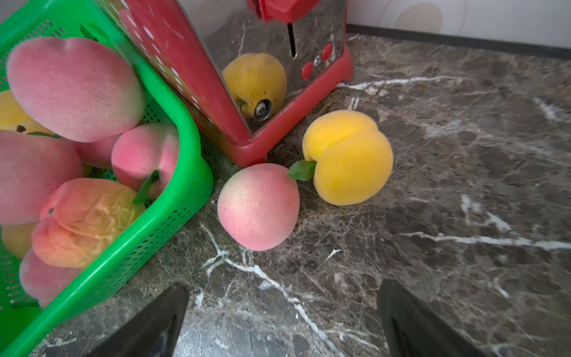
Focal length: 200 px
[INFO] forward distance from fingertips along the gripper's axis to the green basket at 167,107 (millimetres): 116
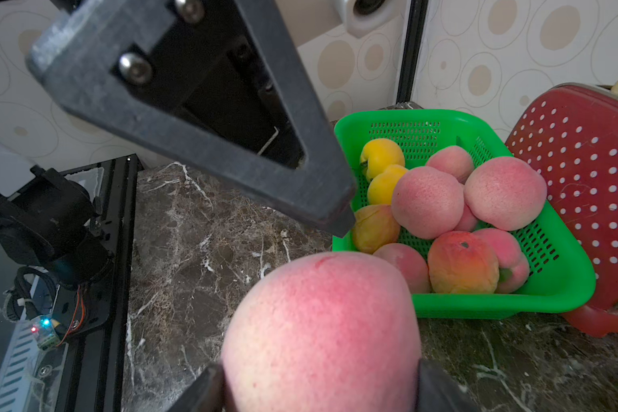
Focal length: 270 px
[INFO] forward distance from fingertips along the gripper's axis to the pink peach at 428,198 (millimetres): 219
